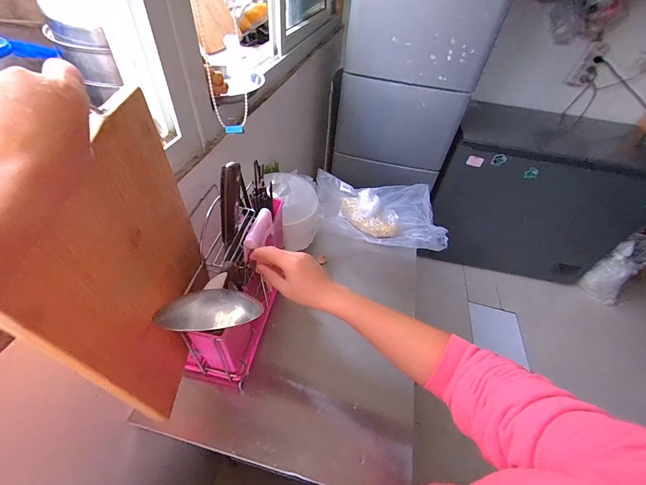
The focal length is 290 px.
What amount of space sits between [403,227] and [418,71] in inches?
29.52

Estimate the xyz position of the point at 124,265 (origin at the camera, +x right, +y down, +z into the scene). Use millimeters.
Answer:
(-204, 24, 296)

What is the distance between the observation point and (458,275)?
174.9 cm

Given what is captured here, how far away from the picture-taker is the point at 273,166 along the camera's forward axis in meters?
0.894

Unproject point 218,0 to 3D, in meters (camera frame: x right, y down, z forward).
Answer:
(-0.467, -1.086, 1.289)

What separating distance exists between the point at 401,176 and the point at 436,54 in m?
0.643

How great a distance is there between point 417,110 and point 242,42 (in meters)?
0.867

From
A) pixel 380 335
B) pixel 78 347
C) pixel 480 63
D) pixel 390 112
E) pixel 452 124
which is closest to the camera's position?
pixel 78 347

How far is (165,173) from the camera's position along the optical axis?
38.1 centimetres

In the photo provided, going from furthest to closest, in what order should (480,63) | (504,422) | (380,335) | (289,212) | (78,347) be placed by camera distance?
(480,63) > (289,212) > (380,335) > (504,422) > (78,347)

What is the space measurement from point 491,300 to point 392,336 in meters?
1.618

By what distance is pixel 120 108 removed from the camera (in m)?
0.282

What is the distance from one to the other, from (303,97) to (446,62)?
0.600 metres

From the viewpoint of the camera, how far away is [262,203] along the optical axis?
494 mm

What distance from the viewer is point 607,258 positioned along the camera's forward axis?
5.398 ft

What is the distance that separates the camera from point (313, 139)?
1.392 m

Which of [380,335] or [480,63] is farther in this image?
[480,63]

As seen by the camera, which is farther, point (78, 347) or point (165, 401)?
point (165, 401)

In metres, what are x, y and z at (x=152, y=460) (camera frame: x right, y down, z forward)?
(-0.560, 0.715, 0.943)

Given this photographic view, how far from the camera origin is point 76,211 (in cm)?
22.0

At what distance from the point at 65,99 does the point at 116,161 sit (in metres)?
0.104

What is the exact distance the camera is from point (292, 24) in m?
1.035

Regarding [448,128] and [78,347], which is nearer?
[78,347]
